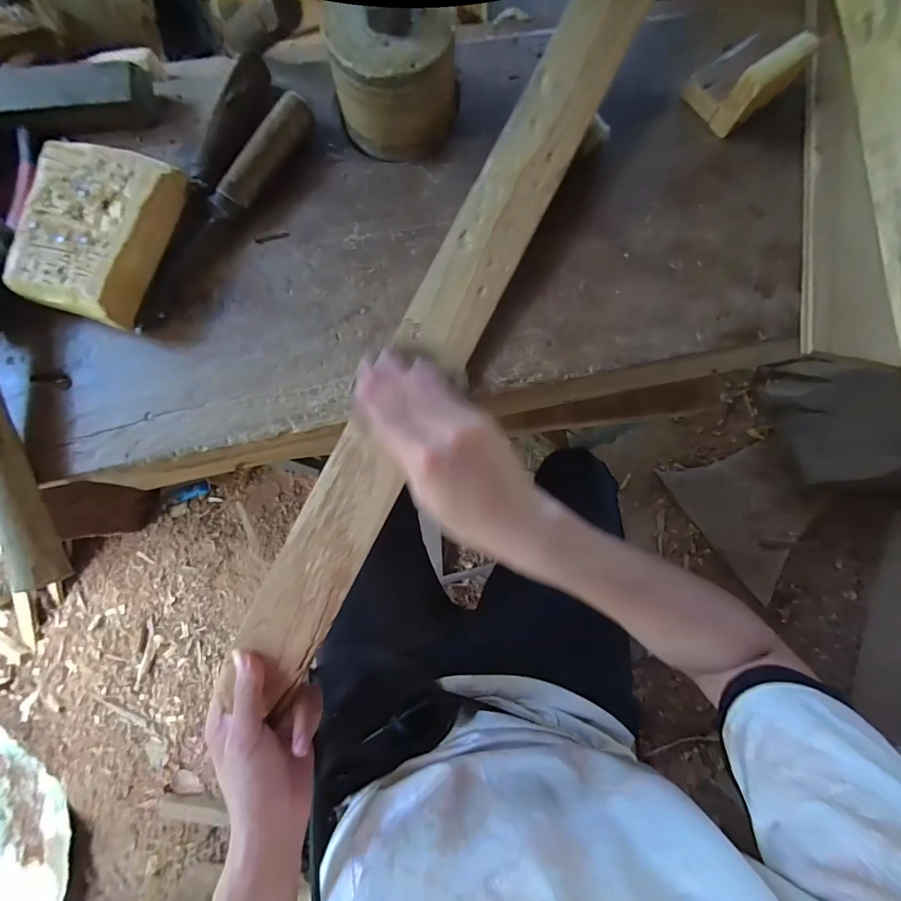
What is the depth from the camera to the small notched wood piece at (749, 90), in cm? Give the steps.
Edge pixels: (699, 116), (808, 30)
True span parallel to the image plane ≈ 12.3 cm
Span in the image = √((808 − 699)² + (116 − 30)²) = 139 px
Focal length ≈ 410 px
Depth = focal length × true span ÷ span in the image = 410 × 12.3 ÷ 139 = 36.3 cm
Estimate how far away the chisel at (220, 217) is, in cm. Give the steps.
Edge pixels: (308, 105), (135, 326)
True span parallel to the image plane ≈ 23.4 cm
Span in the image = √((308 − 135)² + (326 − 105)²) = 281 px
Depth = focal length × true span ÷ span in the image = 410 × 23.4 ÷ 281 = 34.1 cm
